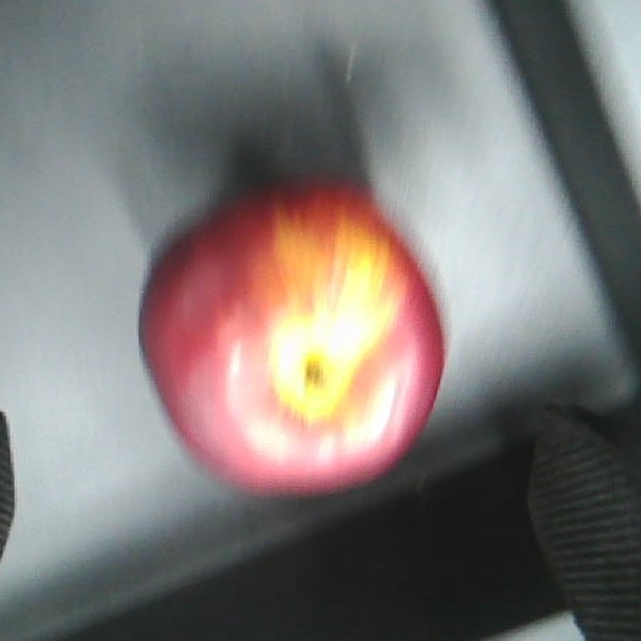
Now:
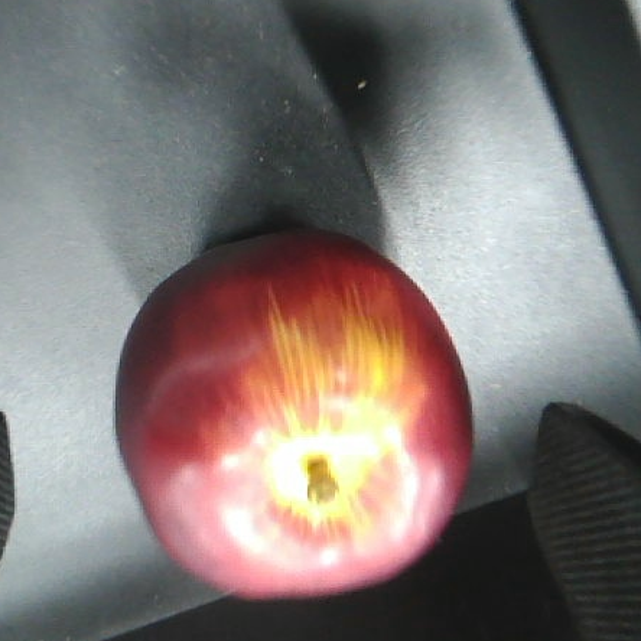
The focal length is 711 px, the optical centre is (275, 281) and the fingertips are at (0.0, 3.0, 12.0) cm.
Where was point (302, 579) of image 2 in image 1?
[300, 471]
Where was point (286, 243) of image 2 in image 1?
[288, 180]
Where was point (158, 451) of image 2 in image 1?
[180, 350]
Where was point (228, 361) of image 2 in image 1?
[241, 263]
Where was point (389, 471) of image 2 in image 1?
[372, 372]
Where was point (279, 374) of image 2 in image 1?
[283, 271]
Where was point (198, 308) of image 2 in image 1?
[214, 229]
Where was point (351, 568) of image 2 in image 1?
[341, 462]
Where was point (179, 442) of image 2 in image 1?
[198, 339]
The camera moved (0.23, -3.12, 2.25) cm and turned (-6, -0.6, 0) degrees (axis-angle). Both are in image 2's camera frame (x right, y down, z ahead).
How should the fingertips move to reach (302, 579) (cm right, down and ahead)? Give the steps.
In image 1: (300, 471)
Lens distortion: small
With the camera's turn undone = (300, 471) rotated by (6, 0.6, 0) degrees = (307, 393)
Shift in y = 393 - 579 = -186 px
Pixels from centre = 393 - 281 = 112 px
Depth = (focal length × move down - pixels from centre × move ahead) / shift = (711 × (-3.12) - 112 × 2.25) / (-186) = (-2218.32 - 252) / (-186) = -2470.32 / (-186) = 13.3 cm
Right of the camera = (x - centre x) × depth / focal length = (302 - 275) × 13.3 / 711 = 0.5 cm
Down from the camera = (y - centre y) × depth / focal length = (579 - 281) × 13.3 / 711 = 5.6 cm
Offset = (right, down, depth) - fingertips = (0.5, 5.6, 13.3) - (0.0, 3.0, 12.0) = (0.5, 2.6, 1.3) cm
Between the fingers? no
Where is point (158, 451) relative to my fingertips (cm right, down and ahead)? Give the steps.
In image 1: (180, 350)
Lens distortion: small
With the camera's turn undone = (180, 350) rotated by (6, 0.6, 0) degrees = (188, 275)
Shift in y = 275 - 451 = -176 px
Pixels from centre = 275 - 281 = -6 px
Depth = (focal length × move down - pixels from centre × move ahead) / shift = (711 × (-3.12) - (-6) × 2.25) / (-176) = (-2218.32 - (-13.5)) / (-176) = -2204.82 / (-176) = 12.5 cm
Right of the camera = (x - centre x) × depth / focal length = (158 - 275) × 12.5 / 711 = -2.1 cm
Down from the camera = (y - centre y) × depth / focal length = (451 - 281) × 12.5 / 711 = 3.0 cm
Offset = (right, down, depth) - fingertips = (-2.1, 3.0, 12.5) - (0.0, 3.0, 12.0) = (-2.1, 0.0, 0.5) cm
Between the fingers? maybe
